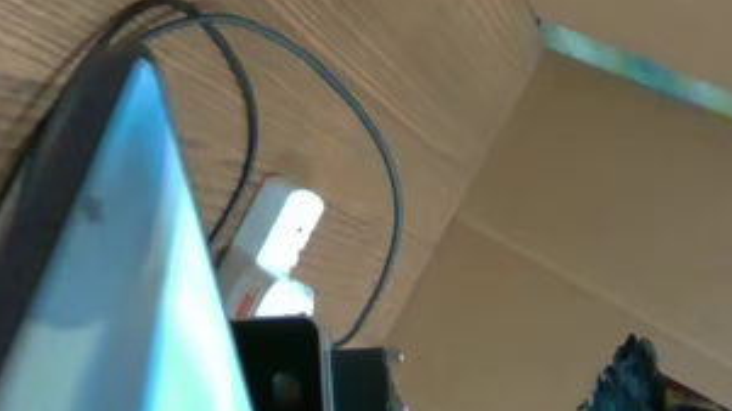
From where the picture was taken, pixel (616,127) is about 0.858 m away.
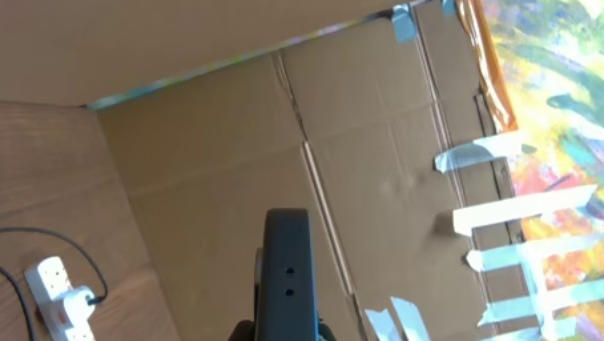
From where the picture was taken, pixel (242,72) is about 0.956 m away.
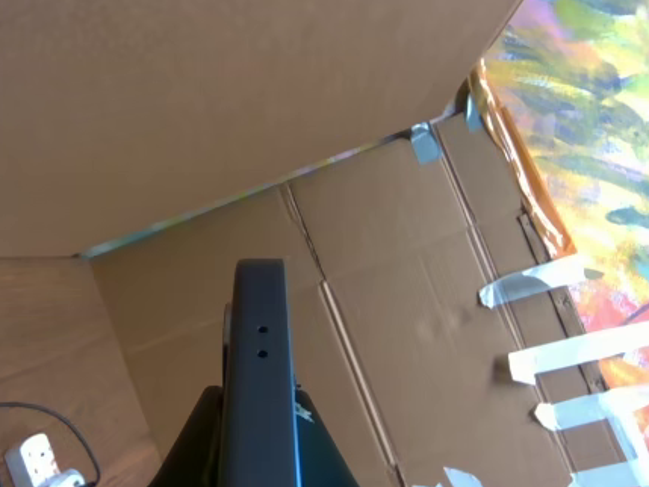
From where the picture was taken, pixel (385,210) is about 0.986 m away.
